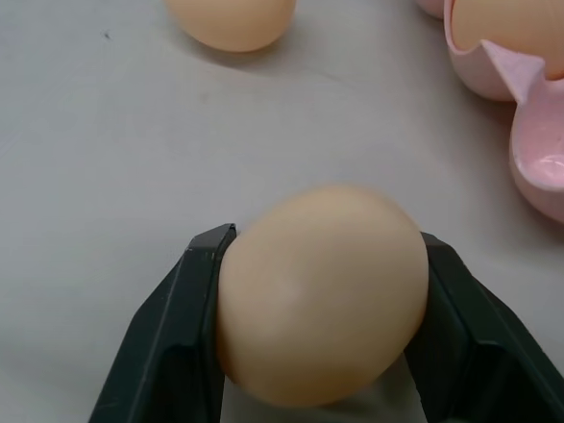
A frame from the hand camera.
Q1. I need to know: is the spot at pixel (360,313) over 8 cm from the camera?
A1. no

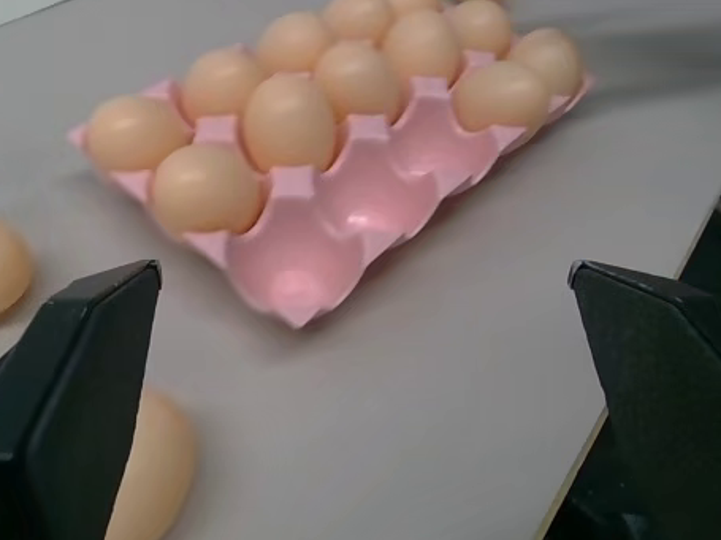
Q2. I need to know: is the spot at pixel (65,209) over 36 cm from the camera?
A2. no

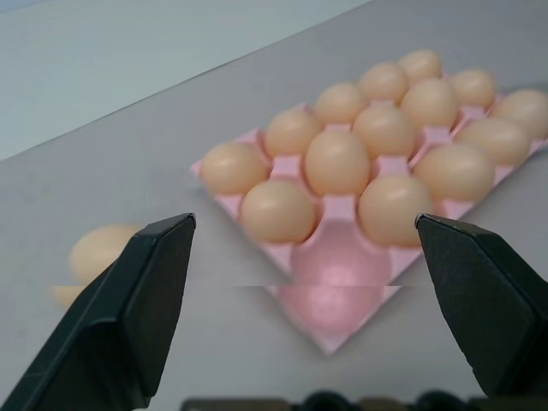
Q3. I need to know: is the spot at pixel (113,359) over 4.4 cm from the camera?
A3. yes

